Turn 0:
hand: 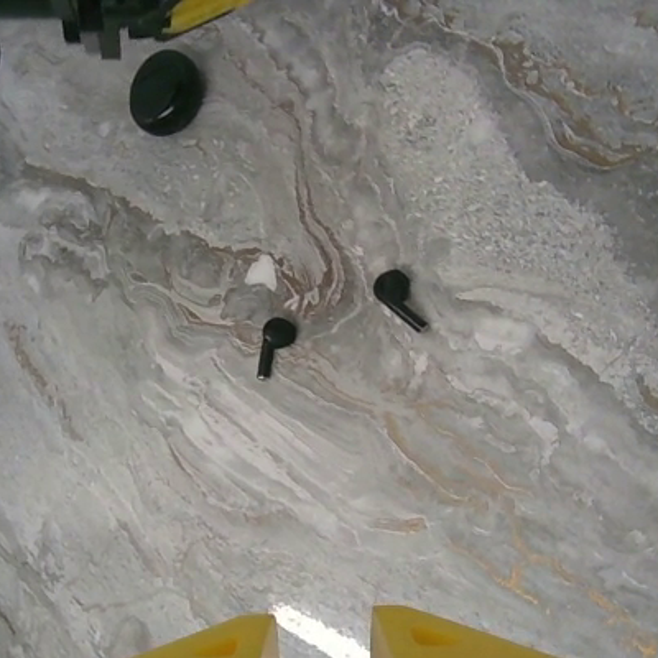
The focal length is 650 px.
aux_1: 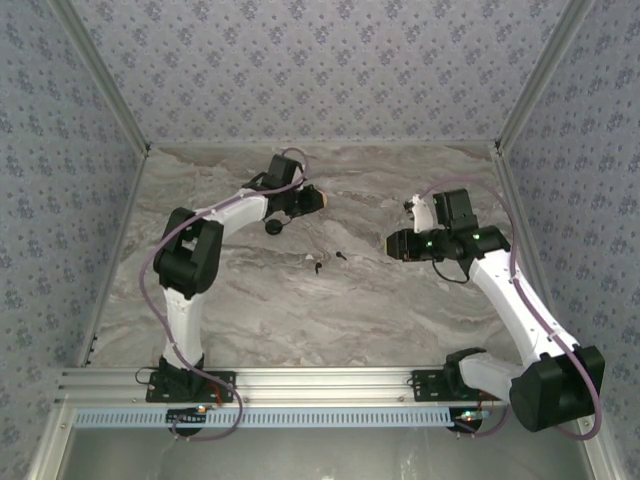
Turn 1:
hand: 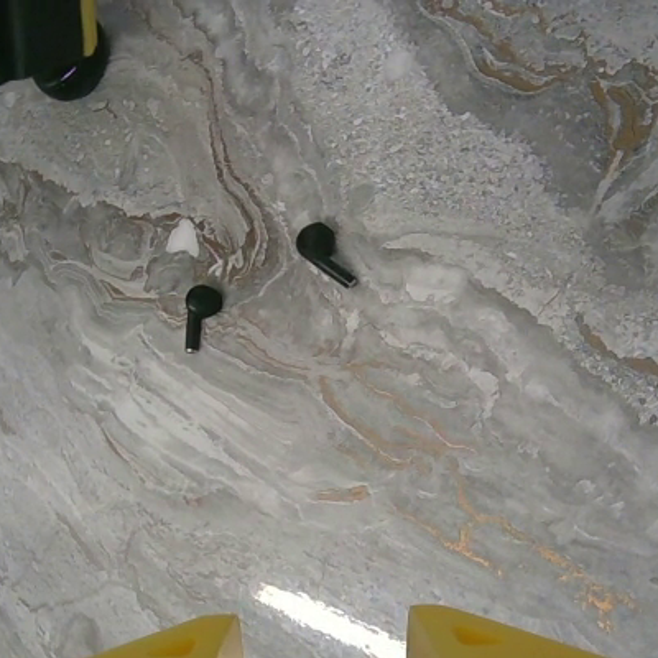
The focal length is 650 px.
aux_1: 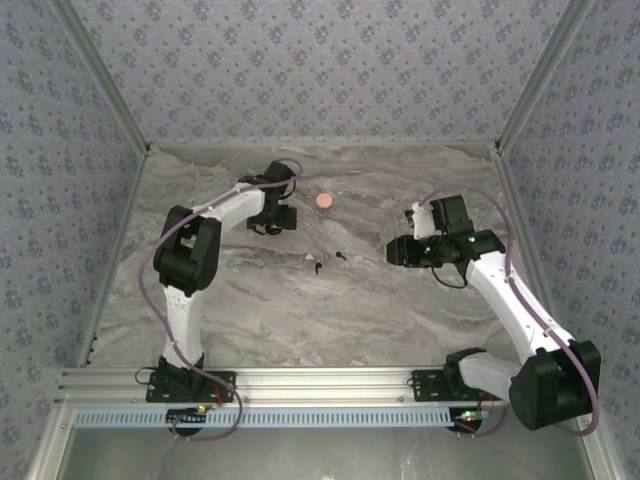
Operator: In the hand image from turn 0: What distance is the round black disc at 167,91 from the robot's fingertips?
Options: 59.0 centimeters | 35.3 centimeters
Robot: 35.3 centimeters
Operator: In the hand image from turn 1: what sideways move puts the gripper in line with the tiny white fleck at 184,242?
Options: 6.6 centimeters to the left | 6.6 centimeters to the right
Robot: 6.6 centimeters to the left
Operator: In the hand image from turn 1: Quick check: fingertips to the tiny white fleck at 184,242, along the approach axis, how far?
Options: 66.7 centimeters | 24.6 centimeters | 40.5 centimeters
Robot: 24.6 centimeters
